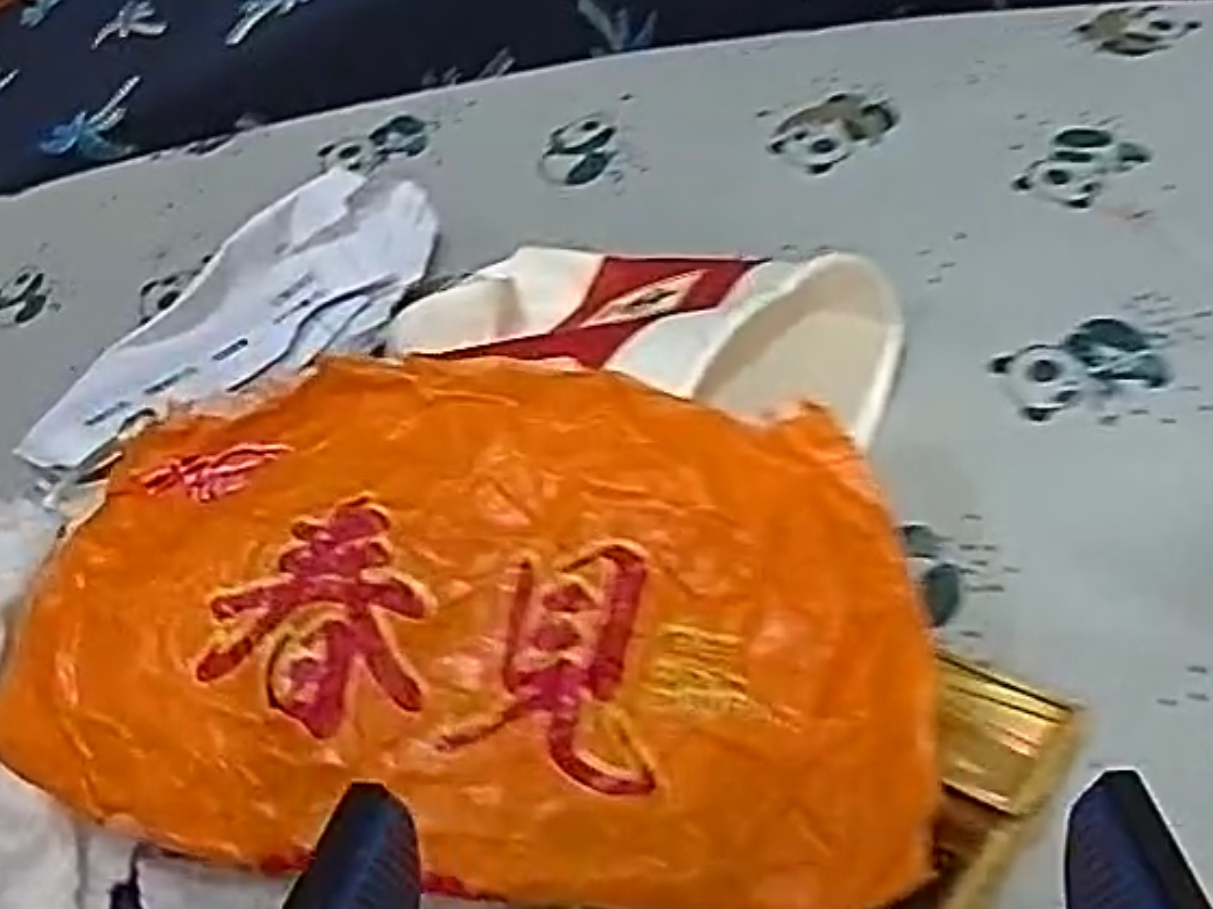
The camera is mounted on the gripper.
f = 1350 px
the orange bag_width - 3 inches
the orange bag depth (from camera) - 7 inches
